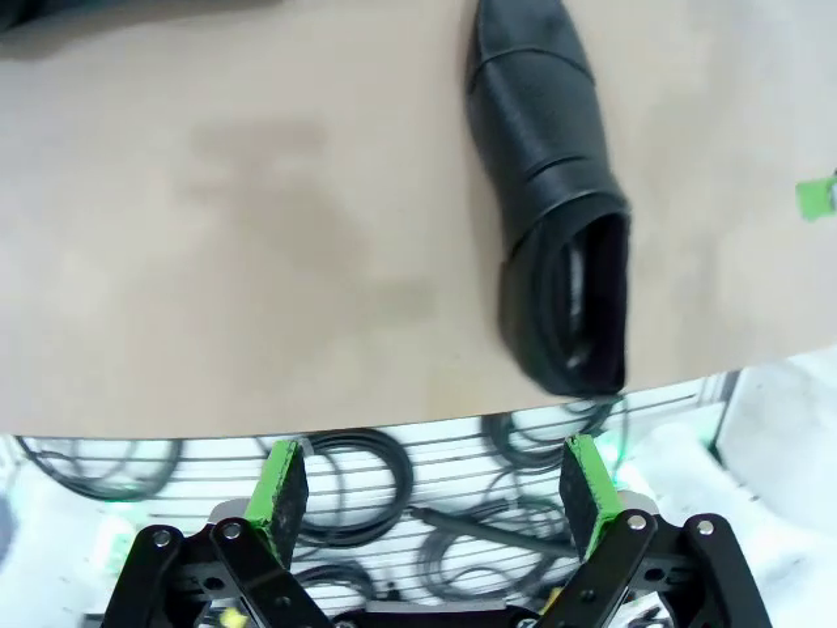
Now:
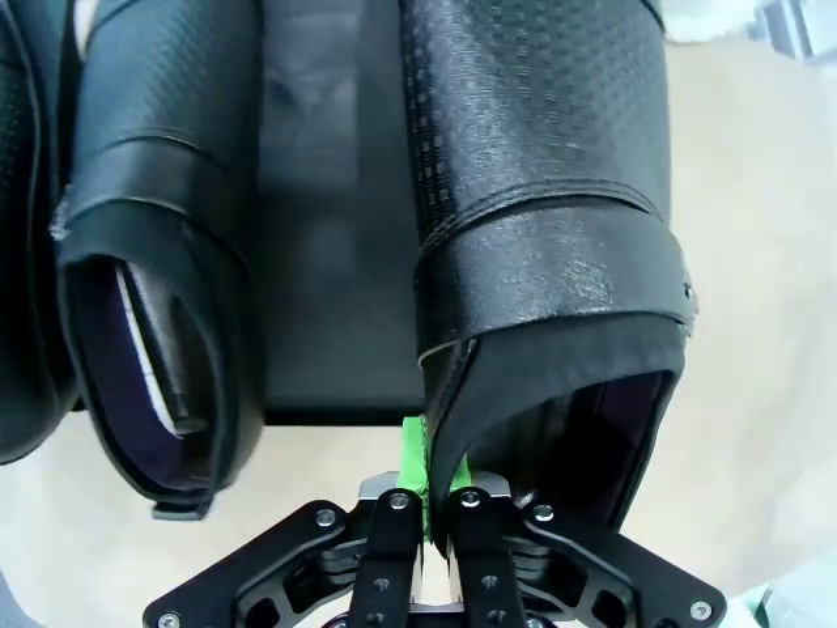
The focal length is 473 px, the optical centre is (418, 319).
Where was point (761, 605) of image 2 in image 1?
[713, 442]
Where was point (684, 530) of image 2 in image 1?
hidden
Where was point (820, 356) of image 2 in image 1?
[744, 73]
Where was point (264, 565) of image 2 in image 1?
on the gripper
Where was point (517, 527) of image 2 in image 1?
on the gripper
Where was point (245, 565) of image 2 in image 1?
on the gripper
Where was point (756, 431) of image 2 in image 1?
[667, 127]
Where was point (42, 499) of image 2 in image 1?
out of view
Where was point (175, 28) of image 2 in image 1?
out of view
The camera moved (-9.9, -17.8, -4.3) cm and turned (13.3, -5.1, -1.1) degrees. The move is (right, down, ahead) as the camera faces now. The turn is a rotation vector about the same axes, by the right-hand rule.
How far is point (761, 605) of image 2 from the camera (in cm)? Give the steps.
Match in image 1: (713, 442)
Lens distortion: too large to triangulate
Depth by eye ≈ 58.2 cm
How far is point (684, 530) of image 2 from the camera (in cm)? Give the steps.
Match in image 1: hidden, so can't triangulate
Depth by eye ≈ 36.3 cm
